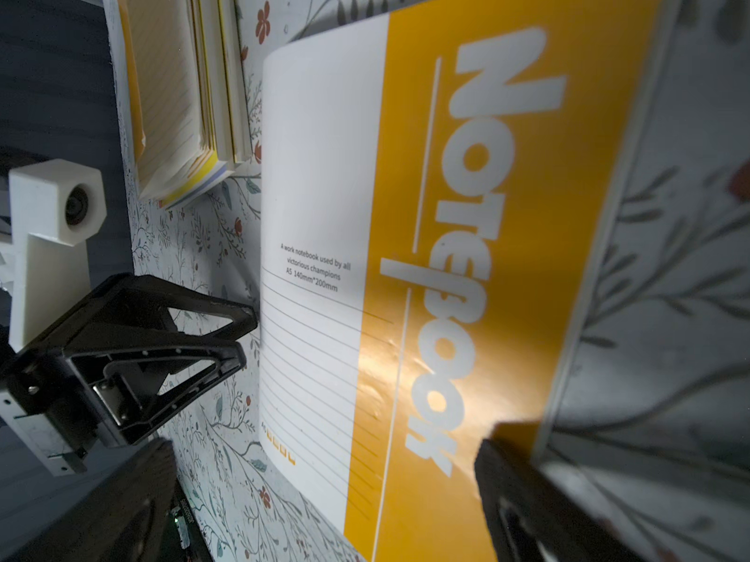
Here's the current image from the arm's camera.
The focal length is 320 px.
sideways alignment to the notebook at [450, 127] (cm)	3.4 right
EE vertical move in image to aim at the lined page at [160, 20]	up
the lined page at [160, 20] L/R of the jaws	left
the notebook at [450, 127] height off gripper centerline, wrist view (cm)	8.3 up
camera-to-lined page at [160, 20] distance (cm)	18.7
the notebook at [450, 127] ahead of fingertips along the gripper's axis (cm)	3.6
